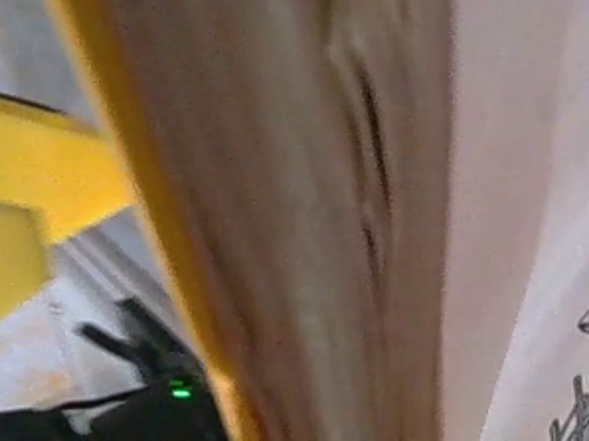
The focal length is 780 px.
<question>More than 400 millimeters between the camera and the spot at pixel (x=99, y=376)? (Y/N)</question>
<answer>Y</answer>
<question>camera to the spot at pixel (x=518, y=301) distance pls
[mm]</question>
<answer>Roughly 150 millimeters.</answer>
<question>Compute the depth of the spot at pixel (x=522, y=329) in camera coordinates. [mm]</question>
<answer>Its depth is about 154 millimeters.</answer>
